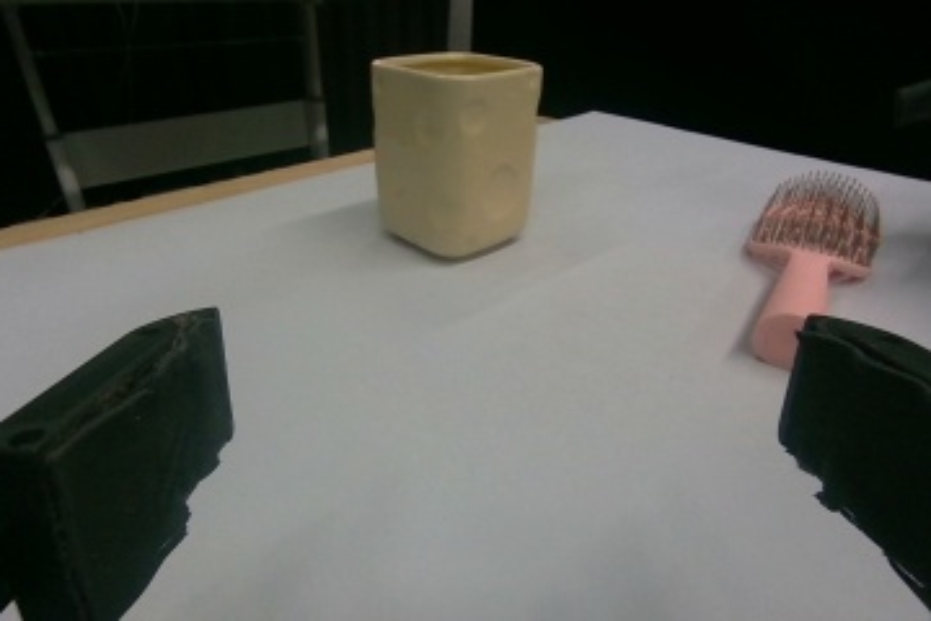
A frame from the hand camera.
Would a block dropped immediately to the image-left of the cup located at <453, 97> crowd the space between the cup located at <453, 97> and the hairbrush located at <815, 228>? no
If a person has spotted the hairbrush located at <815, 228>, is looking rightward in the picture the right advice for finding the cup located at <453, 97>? no
